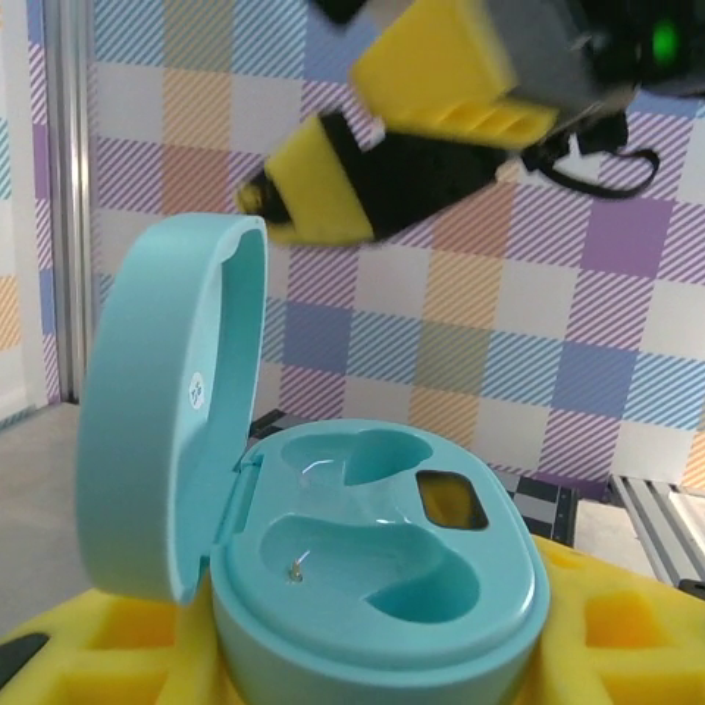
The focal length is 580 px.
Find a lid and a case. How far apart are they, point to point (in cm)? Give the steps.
Lid: pixel (168, 400), depth: about 5.1 cm
Case: pixel (367, 554), depth: about 6.8 cm
Gap across the image: about 2.6 cm
Depth gap = 6.8 - 5.1 = 1.7 cm
Distance = sqrt(gap across the image^2 + depth gap^2) = sqrt(2.6^2 + 1.7^2) = 3.1 cm
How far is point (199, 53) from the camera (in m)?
0.686
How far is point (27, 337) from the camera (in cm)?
72.6
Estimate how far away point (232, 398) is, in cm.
9.3
